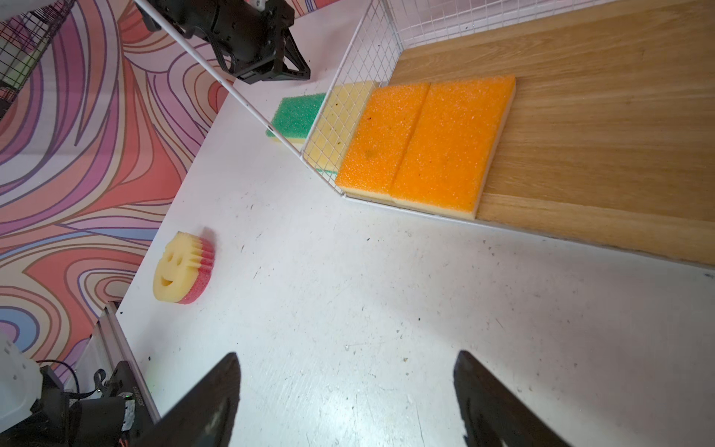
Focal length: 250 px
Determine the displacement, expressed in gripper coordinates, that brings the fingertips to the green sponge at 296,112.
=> Left: 2.6 inches; up: 2.2 inches; forward: 13.7 inches
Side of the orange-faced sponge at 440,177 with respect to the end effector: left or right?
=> Right
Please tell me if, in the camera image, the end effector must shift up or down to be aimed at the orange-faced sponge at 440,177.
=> Up
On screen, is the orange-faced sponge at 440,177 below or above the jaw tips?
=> Above
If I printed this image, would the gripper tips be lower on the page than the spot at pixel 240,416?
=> No
